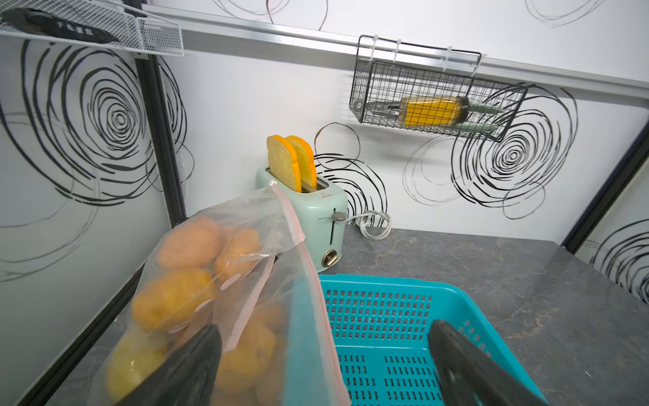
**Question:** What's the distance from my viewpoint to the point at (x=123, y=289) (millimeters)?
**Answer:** around 443 mm

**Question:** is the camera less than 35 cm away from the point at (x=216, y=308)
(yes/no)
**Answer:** yes

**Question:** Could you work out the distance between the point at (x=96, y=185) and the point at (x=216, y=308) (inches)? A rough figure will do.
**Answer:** around 13 in

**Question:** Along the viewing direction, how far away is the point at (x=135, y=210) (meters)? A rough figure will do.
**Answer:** around 0.48 m

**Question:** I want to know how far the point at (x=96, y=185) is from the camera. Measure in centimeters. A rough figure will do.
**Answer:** around 39 cm

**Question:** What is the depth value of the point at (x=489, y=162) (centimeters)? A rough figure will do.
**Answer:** around 63 cm

